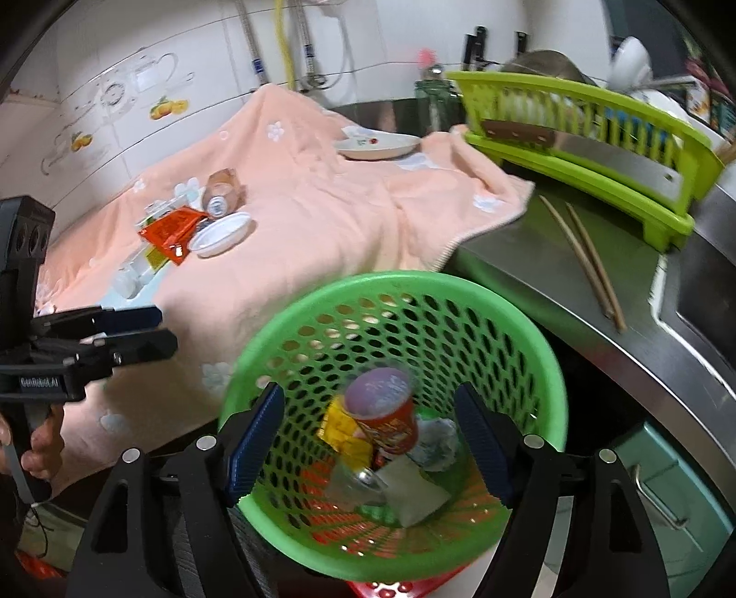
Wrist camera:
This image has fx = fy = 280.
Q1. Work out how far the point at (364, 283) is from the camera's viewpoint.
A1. 0.290 m

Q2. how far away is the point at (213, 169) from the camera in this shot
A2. 0.529 m

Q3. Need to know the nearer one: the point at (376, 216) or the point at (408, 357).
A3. the point at (376, 216)

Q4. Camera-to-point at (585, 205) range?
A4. 0.299 m

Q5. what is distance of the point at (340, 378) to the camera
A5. 0.344 m

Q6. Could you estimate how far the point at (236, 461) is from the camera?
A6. 0.067 m

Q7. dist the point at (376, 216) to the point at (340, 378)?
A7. 0.197 m

